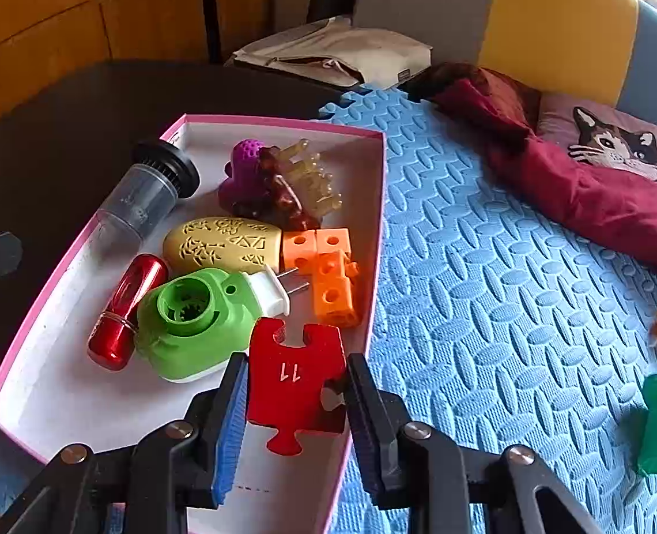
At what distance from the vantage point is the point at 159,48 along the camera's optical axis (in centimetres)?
84.8

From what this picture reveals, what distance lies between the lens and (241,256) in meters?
0.20

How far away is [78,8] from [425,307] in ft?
3.35

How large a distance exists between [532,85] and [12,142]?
1101mm

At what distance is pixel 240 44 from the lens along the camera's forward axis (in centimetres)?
110.9

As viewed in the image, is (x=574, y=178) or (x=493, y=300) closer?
(x=493, y=300)

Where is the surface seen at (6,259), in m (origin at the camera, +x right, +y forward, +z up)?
(-0.145, 0.110, 0.004)

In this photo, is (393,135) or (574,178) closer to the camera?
(574,178)

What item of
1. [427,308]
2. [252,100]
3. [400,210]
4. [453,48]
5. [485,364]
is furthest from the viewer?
[453,48]

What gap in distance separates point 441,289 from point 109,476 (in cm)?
20.9

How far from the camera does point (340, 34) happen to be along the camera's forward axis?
2.105 feet

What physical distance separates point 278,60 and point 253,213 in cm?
47.5

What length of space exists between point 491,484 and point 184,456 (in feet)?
0.24

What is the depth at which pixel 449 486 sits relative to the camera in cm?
5.9

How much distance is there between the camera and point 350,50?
1.778 feet

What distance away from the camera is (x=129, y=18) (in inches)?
27.54

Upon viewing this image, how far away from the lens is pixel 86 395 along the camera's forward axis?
6.13 inches

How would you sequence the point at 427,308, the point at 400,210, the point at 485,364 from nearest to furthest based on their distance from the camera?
the point at 485,364
the point at 427,308
the point at 400,210

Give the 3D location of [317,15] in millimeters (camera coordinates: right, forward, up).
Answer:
(-17, 924, 803)

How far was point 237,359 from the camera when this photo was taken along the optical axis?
10.8 centimetres

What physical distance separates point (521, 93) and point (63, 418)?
0.94m

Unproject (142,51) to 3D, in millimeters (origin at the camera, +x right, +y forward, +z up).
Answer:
(-537, 803, 650)

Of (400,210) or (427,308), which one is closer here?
(427,308)
